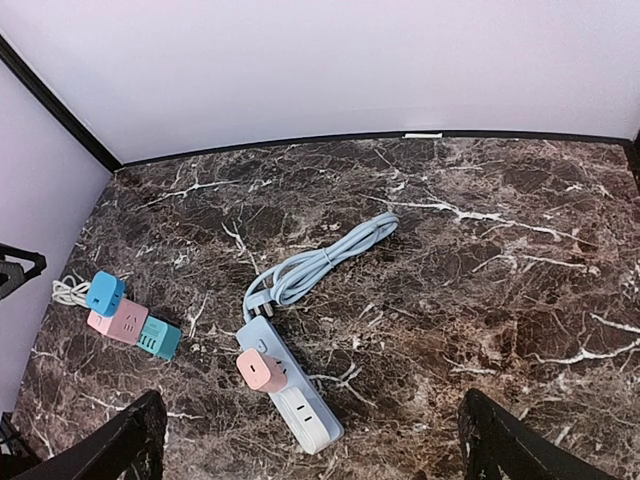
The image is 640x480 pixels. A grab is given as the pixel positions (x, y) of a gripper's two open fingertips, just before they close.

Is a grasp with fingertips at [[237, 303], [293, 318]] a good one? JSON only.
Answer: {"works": true}

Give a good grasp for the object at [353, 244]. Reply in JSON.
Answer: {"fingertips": [[239, 304], [290, 317]]}

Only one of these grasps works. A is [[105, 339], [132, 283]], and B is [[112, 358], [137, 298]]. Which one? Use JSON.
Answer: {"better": "A", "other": "slips"}

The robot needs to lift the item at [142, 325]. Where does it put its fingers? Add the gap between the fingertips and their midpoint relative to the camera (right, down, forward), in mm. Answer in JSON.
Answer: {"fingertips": [[107, 340], [133, 283]], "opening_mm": 90, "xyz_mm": [-265, 99, 419]}

